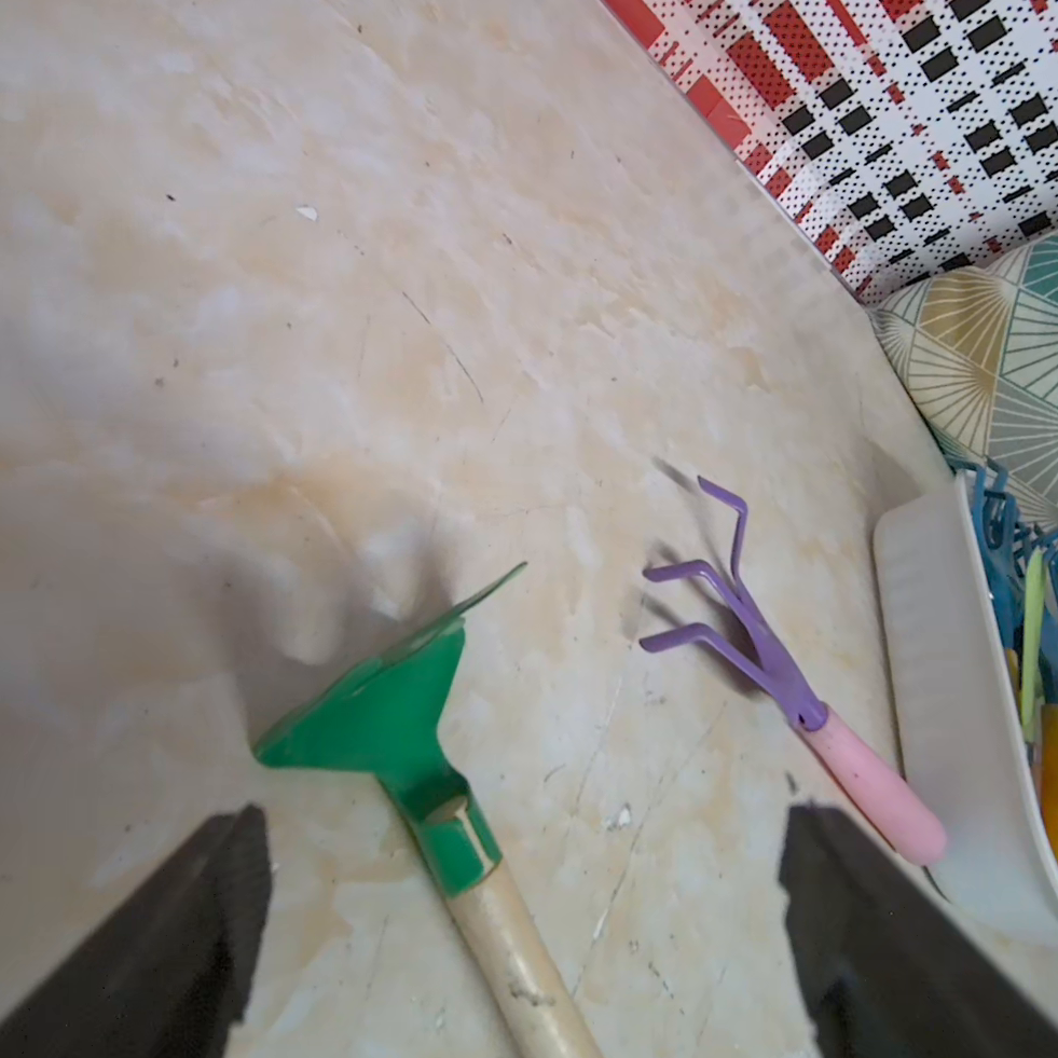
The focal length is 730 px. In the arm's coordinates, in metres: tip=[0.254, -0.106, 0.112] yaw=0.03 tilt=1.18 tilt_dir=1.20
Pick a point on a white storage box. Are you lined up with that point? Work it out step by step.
White storage box: pixel (953, 694)
Spot straight below the gripper: (201, 874)
Error right in the picture ≈ 0.366 m
Error up in the picture ≈ 0.085 m
Picture right, in the arm's axes = (cos(yaw), sin(yaw)) = (cos(0.03), sin(0.03)) = (1.000, 0.030)
Picture up, in the arm's axes = (-sin(yaw), cos(yaw)) = (-0.030, 1.000)
Move = error right × picture right + error up × picture up = 0.366 × (1.000, 0.030) + 0.085 × (-0.030, 1.000) = (0.363, 0.096) m
New position = tip + move = (0.254, -0.106) + (0.363, 0.096) = (0.617, -0.010) m
Distance to move = √(0.363² + 0.096²) = 0.375 m
Lined up (within 0.02 m)? 0.375 ≥ 0.02, so no
